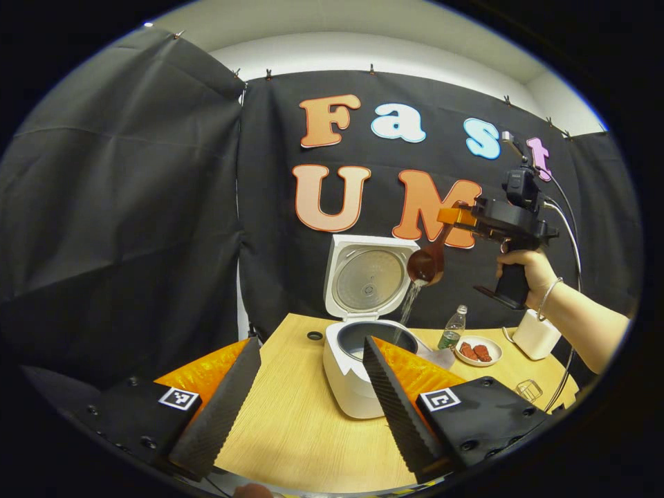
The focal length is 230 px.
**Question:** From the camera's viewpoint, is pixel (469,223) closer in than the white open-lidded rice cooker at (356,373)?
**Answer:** Yes

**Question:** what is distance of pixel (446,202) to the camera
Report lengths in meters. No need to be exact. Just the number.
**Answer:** 0.78

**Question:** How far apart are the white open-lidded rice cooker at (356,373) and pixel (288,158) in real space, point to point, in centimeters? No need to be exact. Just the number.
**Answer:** 91

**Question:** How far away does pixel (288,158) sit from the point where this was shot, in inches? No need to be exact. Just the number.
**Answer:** 34

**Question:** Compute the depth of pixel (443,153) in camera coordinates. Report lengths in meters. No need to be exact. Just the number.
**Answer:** 0.75

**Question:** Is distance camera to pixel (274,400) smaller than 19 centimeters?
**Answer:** No

